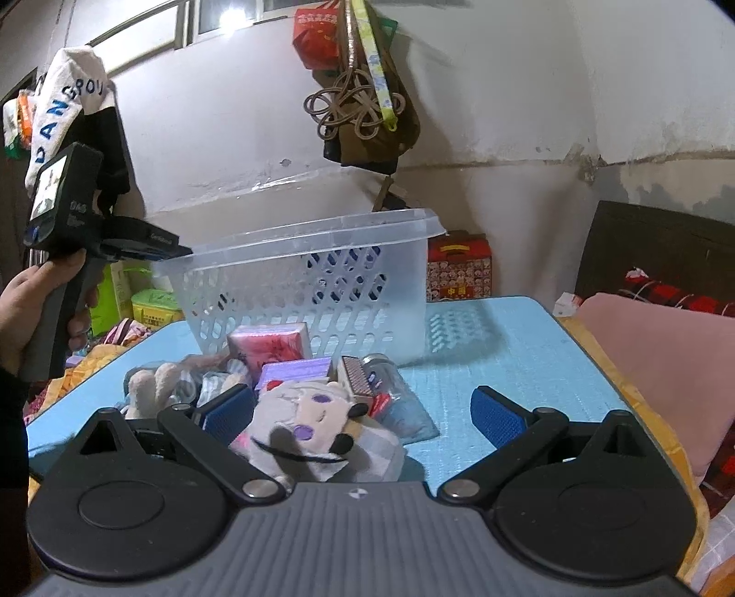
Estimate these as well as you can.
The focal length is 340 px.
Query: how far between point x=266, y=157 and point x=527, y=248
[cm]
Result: 99.5 cm.
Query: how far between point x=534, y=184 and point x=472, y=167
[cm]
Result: 24.6 cm.
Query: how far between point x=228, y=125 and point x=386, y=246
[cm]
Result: 111.5 cm.
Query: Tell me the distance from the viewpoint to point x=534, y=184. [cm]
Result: 107.6 cm.
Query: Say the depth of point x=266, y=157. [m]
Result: 1.079 m.
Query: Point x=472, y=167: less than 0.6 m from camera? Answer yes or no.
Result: No.
